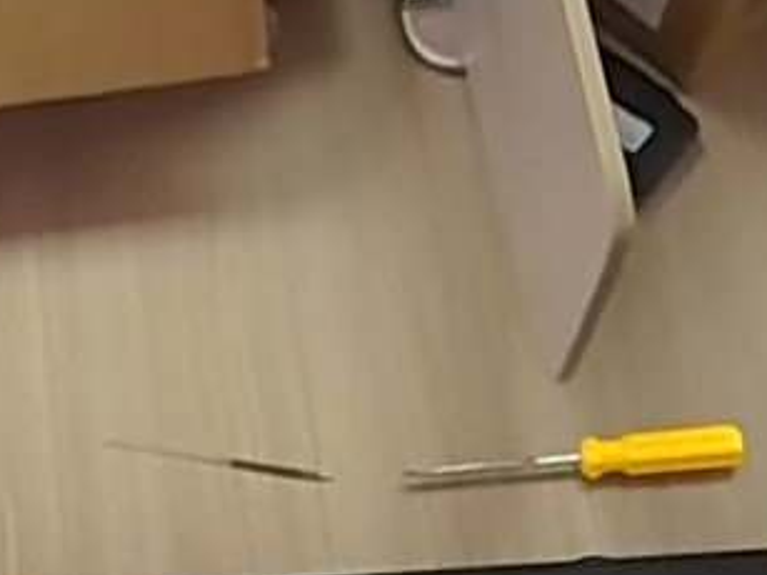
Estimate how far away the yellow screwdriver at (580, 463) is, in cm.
79.4
